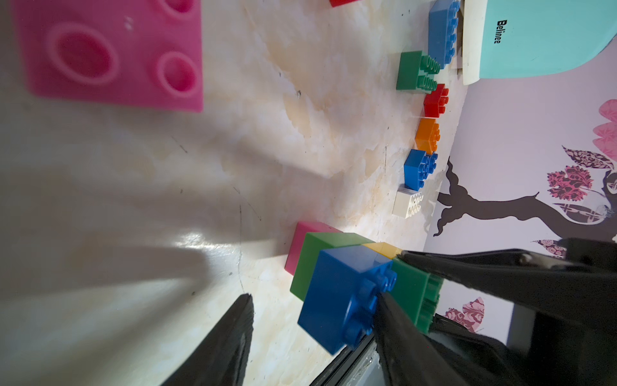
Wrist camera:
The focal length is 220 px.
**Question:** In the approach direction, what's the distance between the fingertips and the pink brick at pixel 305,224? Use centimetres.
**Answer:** It's 5.0 cm.

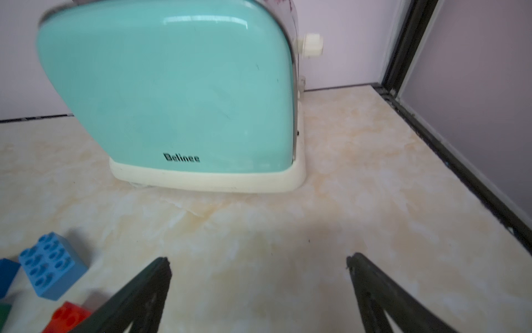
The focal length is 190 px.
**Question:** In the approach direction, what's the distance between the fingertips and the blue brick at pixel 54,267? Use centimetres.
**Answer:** It's 5.5 cm.

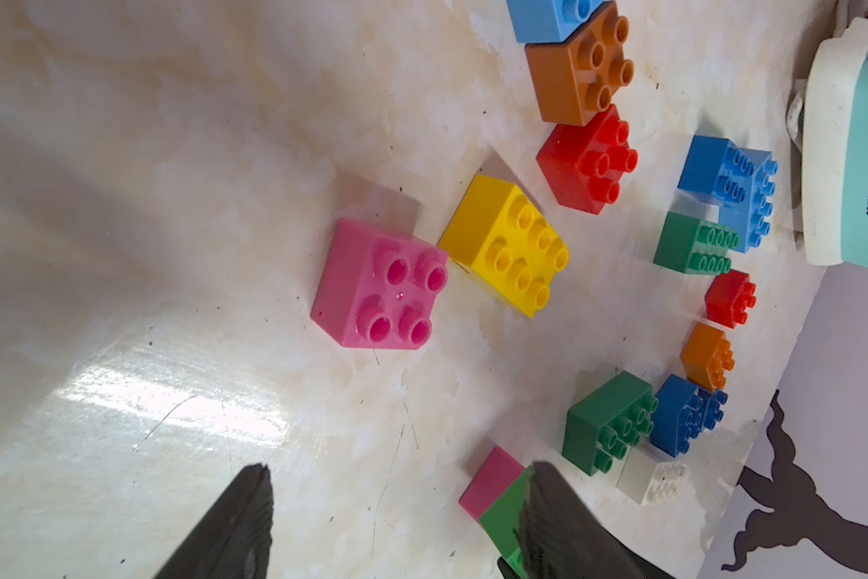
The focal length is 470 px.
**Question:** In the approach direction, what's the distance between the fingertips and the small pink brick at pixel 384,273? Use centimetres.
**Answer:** It's 4.4 cm.

